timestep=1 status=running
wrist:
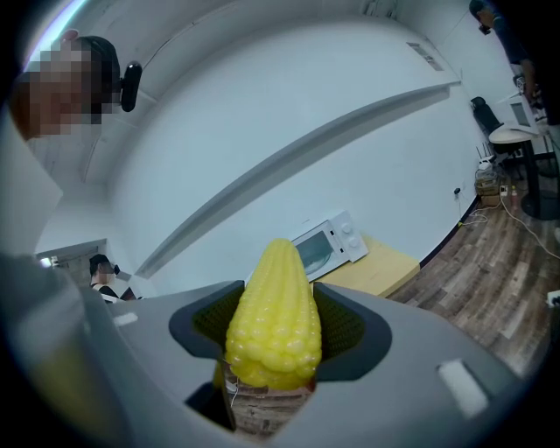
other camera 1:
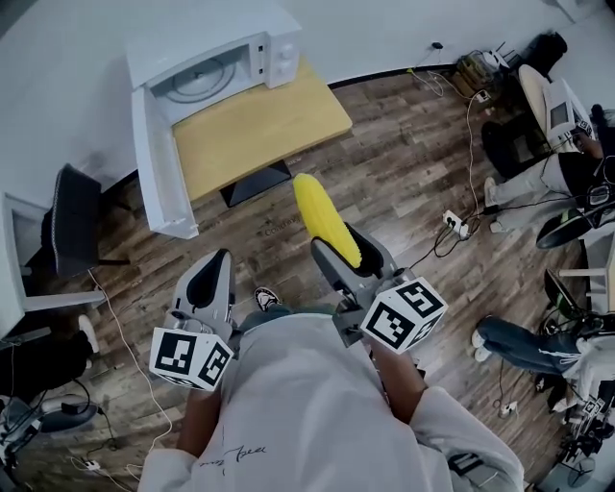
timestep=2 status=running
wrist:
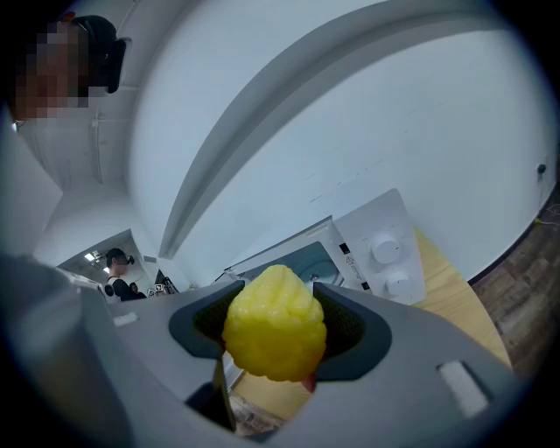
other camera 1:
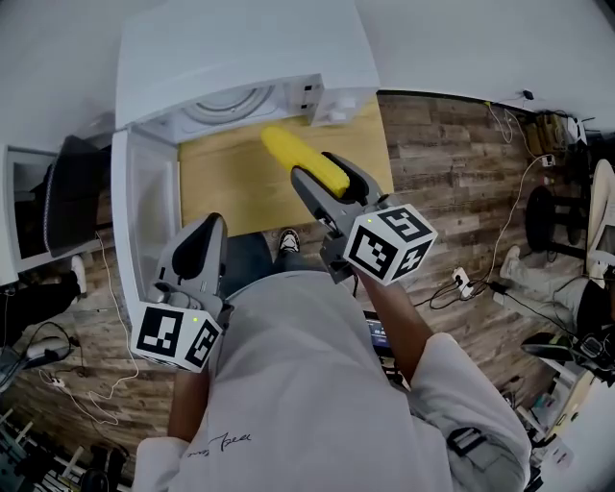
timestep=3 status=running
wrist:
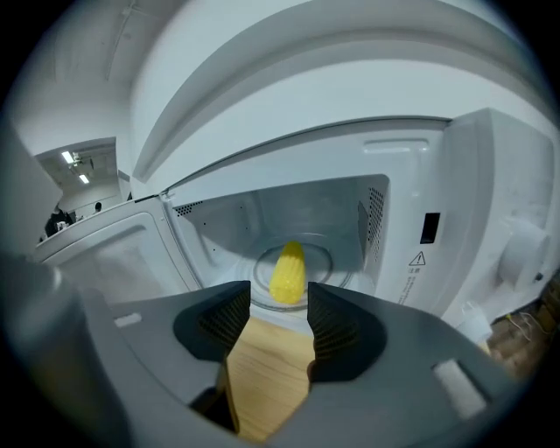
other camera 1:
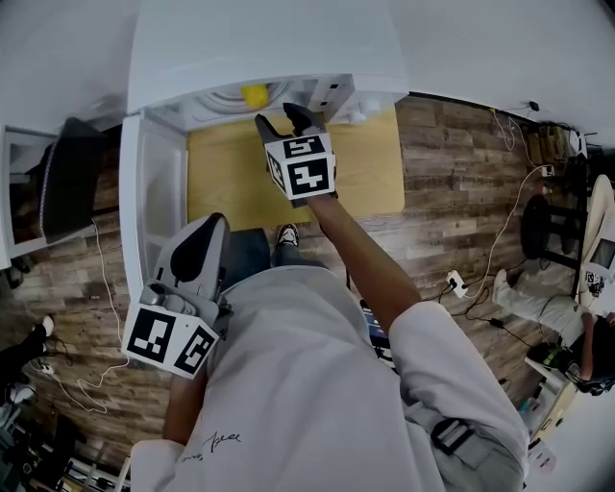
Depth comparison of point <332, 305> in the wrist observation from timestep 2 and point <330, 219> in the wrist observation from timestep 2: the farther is point <330, 219> in the wrist observation from timestep 2.
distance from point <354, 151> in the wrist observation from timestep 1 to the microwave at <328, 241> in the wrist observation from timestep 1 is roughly 30.1 inches
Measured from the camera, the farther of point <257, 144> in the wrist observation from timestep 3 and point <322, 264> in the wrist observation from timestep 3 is point <322, 264> in the wrist observation from timestep 3.
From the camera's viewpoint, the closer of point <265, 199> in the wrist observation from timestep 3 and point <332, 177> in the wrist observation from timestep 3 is point <332, 177> in the wrist observation from timestep 3.
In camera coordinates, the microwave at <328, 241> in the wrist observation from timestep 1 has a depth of 24.3 inches.
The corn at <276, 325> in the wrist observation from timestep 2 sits 2.6 inches from the camera.
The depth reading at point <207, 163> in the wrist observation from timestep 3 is 4.6 inches.
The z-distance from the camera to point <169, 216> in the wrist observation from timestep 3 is 7.6 inches.
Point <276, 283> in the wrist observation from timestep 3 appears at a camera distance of 6.9 inches.
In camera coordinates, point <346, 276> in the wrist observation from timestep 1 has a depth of 21.2 inches.
